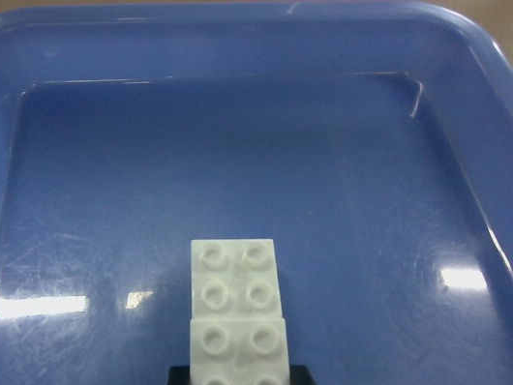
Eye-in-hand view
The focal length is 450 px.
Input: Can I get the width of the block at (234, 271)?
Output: 3.1 cm
